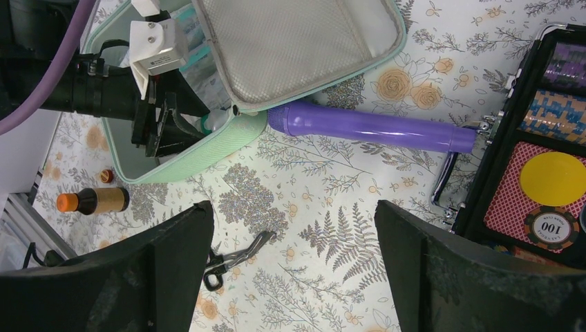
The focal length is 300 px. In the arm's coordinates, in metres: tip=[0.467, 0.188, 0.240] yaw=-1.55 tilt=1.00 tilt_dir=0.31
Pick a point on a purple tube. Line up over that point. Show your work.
Purple tube: pixel (300, 117)
Where the gripper would land: (374, 194)
Offset right in the image ≈ -0.077 m
Offset up in the image ≈ 0.093 m
Image right, in the arm's axes = (cos(yaw), sin(yaw)) = (cos(-1.55), sin(-1.55)) = (0.021, -1.000)
Image up, in the arm's axes = (-sin(yaw), cos(yaw)) = (1.000, 0.021)
Move = offset right × image right + offset up × image up = -0.077 × (0.021, -1.000) + 0.093 × (1.000, 0.021) = (0.091, 0.079) m
Goal = tip + move = (0.467, 0.188) + (0.091, 0.079) = (0.558, 0.267) m
Distance to move = √(0.091² + 0.079²) = 0.121 m
Lined up before the move (within 0.02 m)? 0.121 ≥ 0.02, so no
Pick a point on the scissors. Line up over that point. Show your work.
Scissors: pixel (222, 262)
Where the gripper would land: (374, 194)
Offset right in the image ≈ -0.224 m
Offset up in the image ≈ -0.101 m
Image right, in the arm's axes = (cos(yaw), sin(yaw)) = (cos(-1.55), sin(-1.55)) = (0.021, -1.000)
Image up, in the arm's axes = (-sin(yaw), cos(yaw)) = (1.000, 0.021)
Move = offset right × image right + offset up × image up = -0.224 × (0.021, -1.000) + (-0.101) × (1.000, 0.021) = (-0.106, 0.222) m
Goal = tip + move = (0.467, 0.188) + (-0.106, 0.222) = (0.361, 0.410) m
Distance to move = √((-0.106)² + 0.222²) = 0.246 m
Lined up before the move (within 0.02 m)? 0.246 ≥ 0.02, so no
